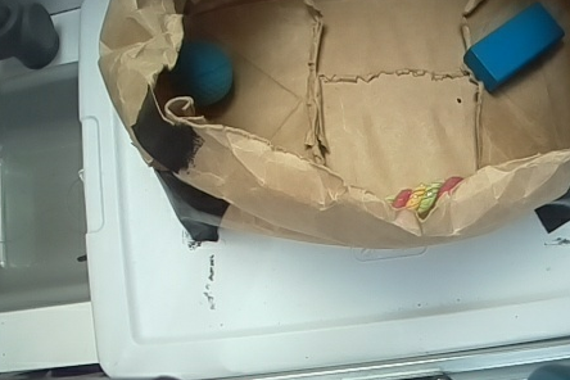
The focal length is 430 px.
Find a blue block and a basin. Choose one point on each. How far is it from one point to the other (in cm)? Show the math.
Blue block: at (514, 46), depth ≈ 26.4 cm
Basin: at (35, 217), depth ≈ 32.6 cm
Offset across the image ≈ 37.2 cm
Depth offset = 32.6 - 26.4 = 6.2 cm
Straight-line distance = √(offset across the image² + depth offset²) = √(37.2² + 6.2²) = 37.7 cm
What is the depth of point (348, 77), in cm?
28.2
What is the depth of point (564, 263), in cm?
27.4
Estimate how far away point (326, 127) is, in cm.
28.0
